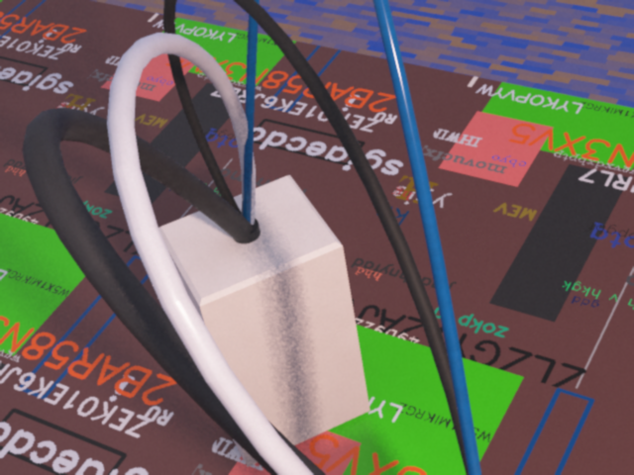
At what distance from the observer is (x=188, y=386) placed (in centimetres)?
29.9

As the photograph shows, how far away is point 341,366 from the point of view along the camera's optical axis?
555 millimetres

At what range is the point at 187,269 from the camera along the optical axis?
19.93 inches

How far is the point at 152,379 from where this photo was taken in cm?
62.2

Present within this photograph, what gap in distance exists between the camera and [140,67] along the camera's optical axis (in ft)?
0.95

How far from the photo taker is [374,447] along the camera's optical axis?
0.57m

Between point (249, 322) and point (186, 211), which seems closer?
point (249, 322)

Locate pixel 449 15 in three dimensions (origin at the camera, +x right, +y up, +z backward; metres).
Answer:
(0.270, 0.453, -2.367)

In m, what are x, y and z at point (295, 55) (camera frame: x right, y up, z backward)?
(-0.007, 0.056, -0.356)

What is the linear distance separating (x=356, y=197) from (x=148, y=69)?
22.0cm

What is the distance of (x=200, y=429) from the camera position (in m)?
0.59

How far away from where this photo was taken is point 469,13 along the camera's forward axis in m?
2.36

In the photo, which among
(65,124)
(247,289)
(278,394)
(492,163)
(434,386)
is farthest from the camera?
(492,163)

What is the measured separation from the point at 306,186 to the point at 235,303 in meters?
0.23

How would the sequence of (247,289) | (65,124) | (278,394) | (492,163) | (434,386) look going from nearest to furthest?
1. (65,124)
2. (247,289)
3. (278,394)
4. (434,386)
5. (492,163)

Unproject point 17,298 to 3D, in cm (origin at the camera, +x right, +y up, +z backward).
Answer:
(-17.6, -3.6, -68.3)

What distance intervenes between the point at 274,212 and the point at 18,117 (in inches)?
14.08

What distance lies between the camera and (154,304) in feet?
0.97

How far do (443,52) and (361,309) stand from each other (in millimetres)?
1697

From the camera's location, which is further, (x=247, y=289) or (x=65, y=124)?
(x=247, y=289)

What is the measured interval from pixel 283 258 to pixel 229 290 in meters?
0.03

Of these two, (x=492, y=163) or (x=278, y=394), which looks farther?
(x=492, y=163)

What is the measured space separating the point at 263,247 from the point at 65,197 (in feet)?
0.70
